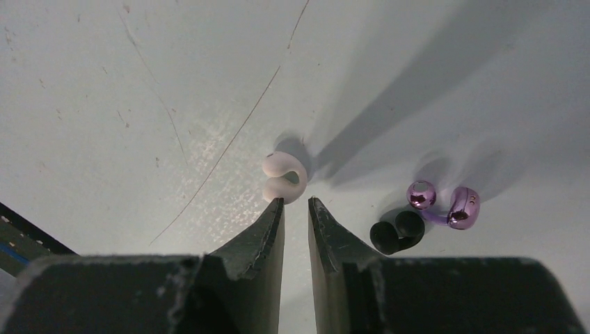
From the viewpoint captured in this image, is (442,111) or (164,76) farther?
(164,76)

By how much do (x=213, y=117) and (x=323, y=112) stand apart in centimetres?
5.7

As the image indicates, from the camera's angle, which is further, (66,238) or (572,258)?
(66,238)

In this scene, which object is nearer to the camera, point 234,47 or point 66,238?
point 234,47

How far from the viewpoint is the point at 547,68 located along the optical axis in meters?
0.10

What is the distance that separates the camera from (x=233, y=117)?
14.7 cm

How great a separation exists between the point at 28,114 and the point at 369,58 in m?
0.21

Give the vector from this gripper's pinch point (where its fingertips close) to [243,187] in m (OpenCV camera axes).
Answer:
(-0.030, -0.006, 0.021)

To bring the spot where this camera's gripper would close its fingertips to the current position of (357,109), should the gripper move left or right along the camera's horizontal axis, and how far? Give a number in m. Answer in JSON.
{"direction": "right", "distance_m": 0.026}

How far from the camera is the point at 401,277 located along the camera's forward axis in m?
0.03

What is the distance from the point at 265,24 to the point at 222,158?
0.07 m

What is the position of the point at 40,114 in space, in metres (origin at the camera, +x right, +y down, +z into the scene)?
(-0.163, -0.034, 0.187)

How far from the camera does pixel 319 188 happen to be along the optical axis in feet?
0.51

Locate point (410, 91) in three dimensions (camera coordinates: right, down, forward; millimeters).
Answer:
(44, -30, 116)

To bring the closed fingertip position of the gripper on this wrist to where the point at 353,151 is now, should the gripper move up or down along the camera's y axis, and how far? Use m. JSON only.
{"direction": "up", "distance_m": 0.025}

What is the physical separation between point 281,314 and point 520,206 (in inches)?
7.20

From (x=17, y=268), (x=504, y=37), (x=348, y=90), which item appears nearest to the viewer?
(x=504, y=37)

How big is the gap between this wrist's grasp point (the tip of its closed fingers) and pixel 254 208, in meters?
0.04

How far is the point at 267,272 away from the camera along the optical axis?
0.07 m

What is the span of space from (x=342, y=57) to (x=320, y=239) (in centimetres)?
7.0

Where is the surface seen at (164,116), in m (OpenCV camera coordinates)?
(-0.071, -0.028, 0.159)

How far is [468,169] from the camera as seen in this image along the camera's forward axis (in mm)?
127

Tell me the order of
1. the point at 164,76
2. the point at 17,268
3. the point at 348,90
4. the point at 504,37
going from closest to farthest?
the point at 504,37
the point at 348,90
the point at 164,76
the point at 17,268

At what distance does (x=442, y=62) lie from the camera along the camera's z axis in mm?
108

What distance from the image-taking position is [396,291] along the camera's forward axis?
3.2 cm

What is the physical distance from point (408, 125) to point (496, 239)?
0.240 ft

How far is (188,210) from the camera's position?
0.20 m
